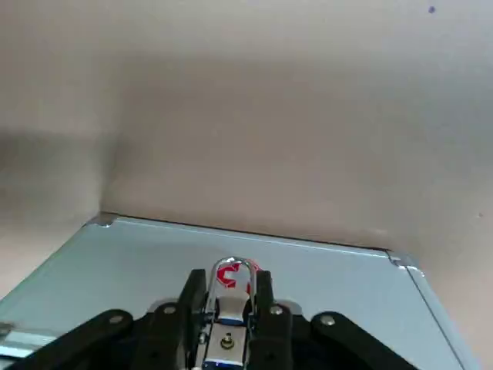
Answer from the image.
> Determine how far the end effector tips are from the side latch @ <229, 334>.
1.0 in, roughly.
